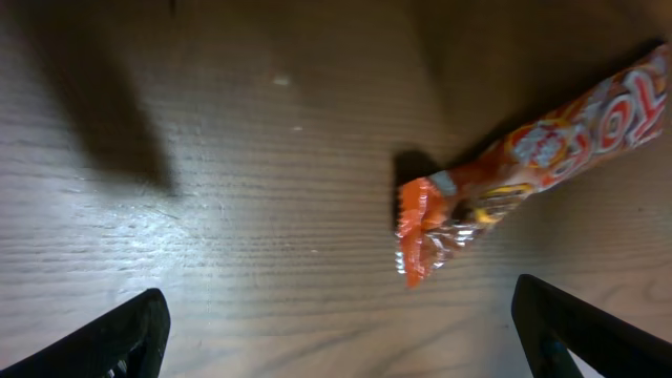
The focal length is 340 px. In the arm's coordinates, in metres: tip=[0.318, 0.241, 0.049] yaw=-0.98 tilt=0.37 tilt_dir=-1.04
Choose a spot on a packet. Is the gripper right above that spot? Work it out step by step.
Packet: pixel (456, 201)
Going straight down, the gripper lands at: (283, 215)
Error right in the image: about 0.071 m
Error up in the image: about 0.004 m
Image right, in the arm's axes = (cos(yaw), sin(yaw)) = (cos(-0.98), sin(-0.98)) = (0.557, -0.830)
Image up, in the arm's axes = (-sin(yaw), cos(yaw)) = (0.830, 0.557)
Move = error right * image right + error up * image up = 0.071 * (0.557, -0.830) + 0.004 * (0.830, 0.557) = (0.043, -0.057) m
Goal = tip + move = (0.318, 0.241) + (0.043, -0.057) = (0.361, 0.184) m
Distance to move = sqrt(0.043^2 + (-0.057)^2) = 0.071 m
Lined up (within 0.02 m)? 0.071 >= 0.02, so no
